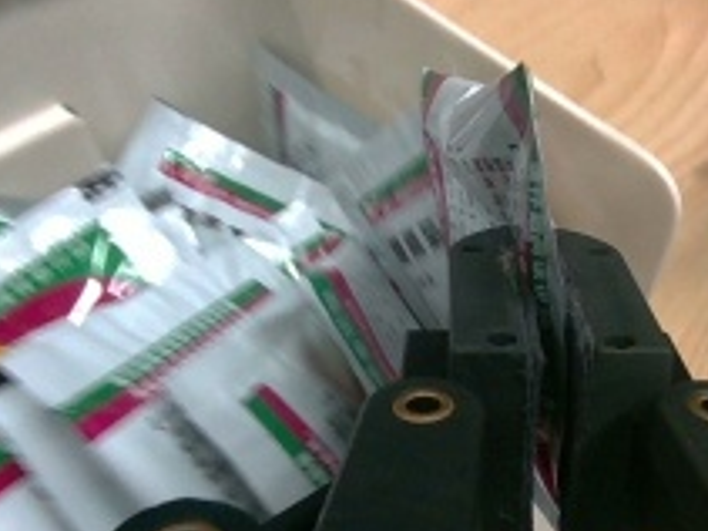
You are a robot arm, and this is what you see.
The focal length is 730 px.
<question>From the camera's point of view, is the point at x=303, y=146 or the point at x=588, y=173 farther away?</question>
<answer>Farther: the point at x=303, y=146</answer>
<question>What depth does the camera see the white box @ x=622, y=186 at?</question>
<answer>The white box @ x=622, y=186 sits about 12.3cm away.</answer>
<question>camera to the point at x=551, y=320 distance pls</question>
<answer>Looks like 9.0cm.</answer>
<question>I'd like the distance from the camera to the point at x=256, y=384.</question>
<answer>The depth is 14.8cm.</answer>
